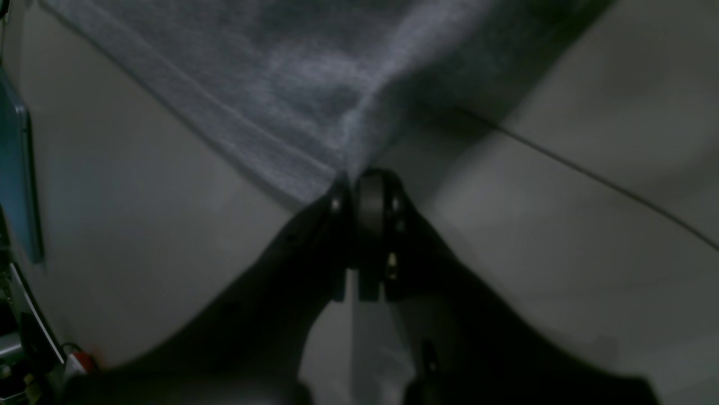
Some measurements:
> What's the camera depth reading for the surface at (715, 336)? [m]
0.076 meters.
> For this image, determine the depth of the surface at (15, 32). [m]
0.185 meters.
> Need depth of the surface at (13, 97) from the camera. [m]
0.205 meters.
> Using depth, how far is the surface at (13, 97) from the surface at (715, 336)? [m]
0.373 meters.
